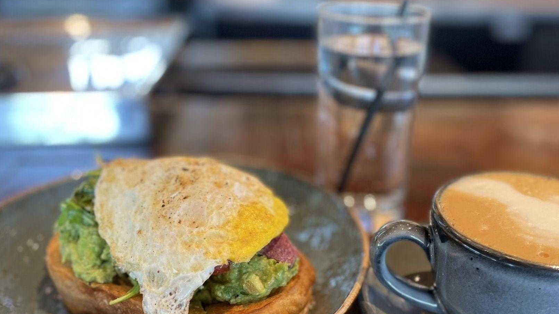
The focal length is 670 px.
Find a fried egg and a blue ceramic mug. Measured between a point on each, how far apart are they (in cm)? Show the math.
Fried egg: pixel (181, 226), depth ≈ 31.1 cm
Blue ceramic mug: pixel (503, 290), depth ≈ 28.8 cm
Gap in the image plane ≈ 14.7 cm
Depth gap = 31.1 - 28.8 = 2.3 cm
Straight-line distance = √(gap in the image plane² + depth gap²) = √(14.7² + 2.3²) = 14.9 cm
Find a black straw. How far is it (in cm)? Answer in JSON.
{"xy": [371, 109], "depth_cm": 42.7}
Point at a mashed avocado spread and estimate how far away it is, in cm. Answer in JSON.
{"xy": [103, 266], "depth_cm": 34.0}
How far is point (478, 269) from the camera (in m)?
0.29
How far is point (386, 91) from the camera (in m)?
0.43
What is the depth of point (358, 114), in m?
0.44
